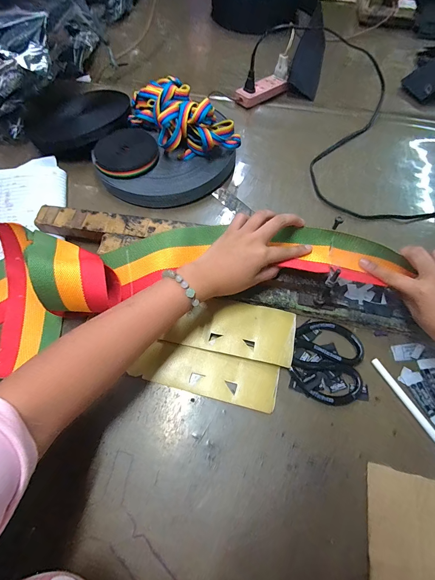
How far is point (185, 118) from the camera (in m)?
0.45
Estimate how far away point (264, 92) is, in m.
0.61
